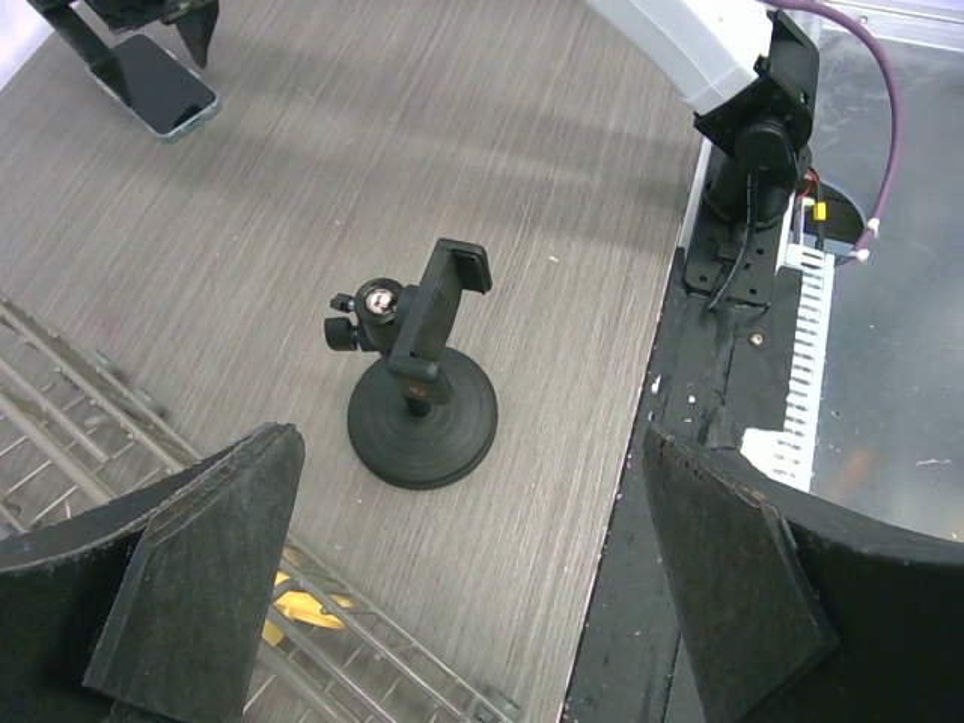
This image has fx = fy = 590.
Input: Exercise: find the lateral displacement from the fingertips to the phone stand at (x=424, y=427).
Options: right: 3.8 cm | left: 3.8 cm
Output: left: 3.8 cm
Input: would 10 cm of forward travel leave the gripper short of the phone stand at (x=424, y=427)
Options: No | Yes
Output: Yes
